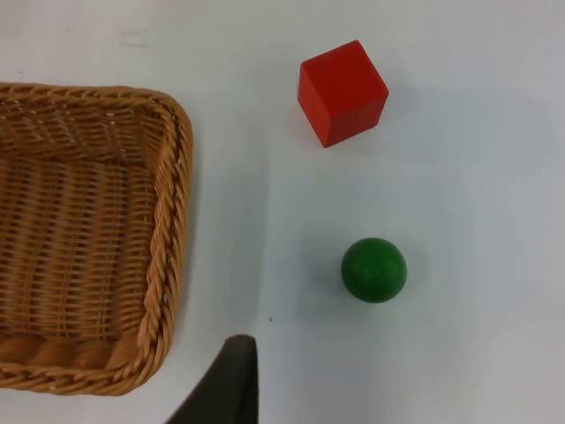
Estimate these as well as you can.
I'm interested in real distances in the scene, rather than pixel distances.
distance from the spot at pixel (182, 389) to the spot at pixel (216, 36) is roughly 0.29m
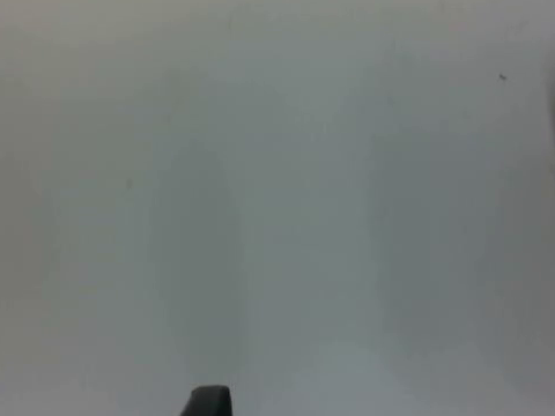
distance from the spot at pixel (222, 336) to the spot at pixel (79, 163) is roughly 0.12m
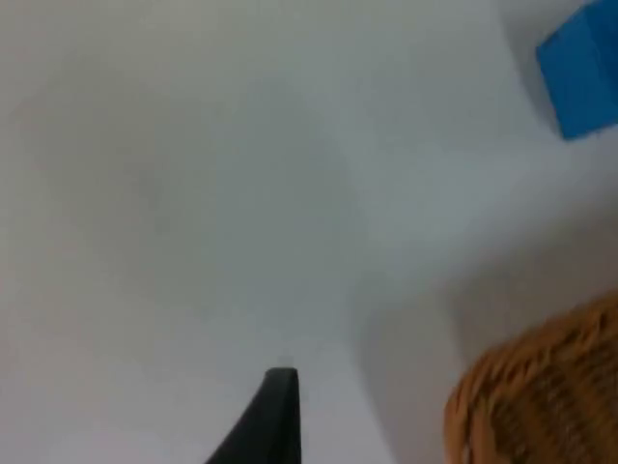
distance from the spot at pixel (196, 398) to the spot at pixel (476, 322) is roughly 0.13m
